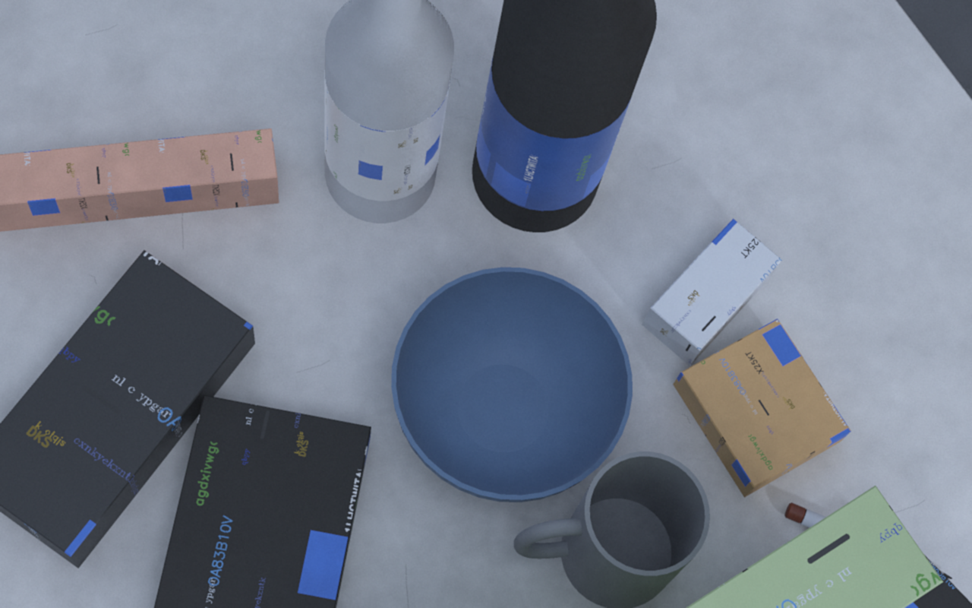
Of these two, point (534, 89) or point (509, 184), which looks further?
point (509, 184)

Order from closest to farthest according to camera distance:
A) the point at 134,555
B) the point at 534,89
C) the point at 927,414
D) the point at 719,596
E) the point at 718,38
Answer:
the point at 719,596
the point at 534,89
the point at 134,555
the point at 927,414
the point at 718,38

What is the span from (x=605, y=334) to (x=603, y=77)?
20.4 centimetres

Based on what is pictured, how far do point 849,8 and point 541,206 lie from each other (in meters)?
0.297

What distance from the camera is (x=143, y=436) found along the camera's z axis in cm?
113.2

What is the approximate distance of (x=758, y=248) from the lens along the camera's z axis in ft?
3.976

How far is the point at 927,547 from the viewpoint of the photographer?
119.2 centimetres

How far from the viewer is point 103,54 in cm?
125.8

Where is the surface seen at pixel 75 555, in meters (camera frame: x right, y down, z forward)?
(-0.250, 0.153, 1.113)

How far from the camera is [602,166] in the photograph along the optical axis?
1.176 m

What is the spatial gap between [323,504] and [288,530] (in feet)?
0.088

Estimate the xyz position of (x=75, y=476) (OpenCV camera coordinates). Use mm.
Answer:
(-252, 106, 1121)

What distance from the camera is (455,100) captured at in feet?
4.162

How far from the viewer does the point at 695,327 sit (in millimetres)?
1190

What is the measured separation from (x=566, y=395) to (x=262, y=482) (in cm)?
20.7

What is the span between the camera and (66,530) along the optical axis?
1.109 meters

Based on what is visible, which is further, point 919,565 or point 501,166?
point 501,166
